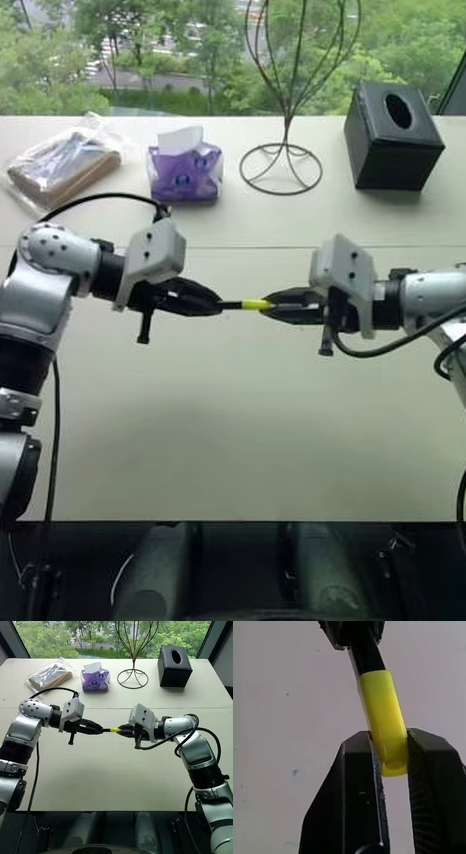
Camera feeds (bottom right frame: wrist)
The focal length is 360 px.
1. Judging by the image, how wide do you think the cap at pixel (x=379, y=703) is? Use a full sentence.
For the cap at pixel (x=379, y=703), the width is 1.0 cm.
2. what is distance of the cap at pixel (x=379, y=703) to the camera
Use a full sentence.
Seen from the camera, the cap at pixel (x=379, y=703) lies at a depth of 10.3 cm.
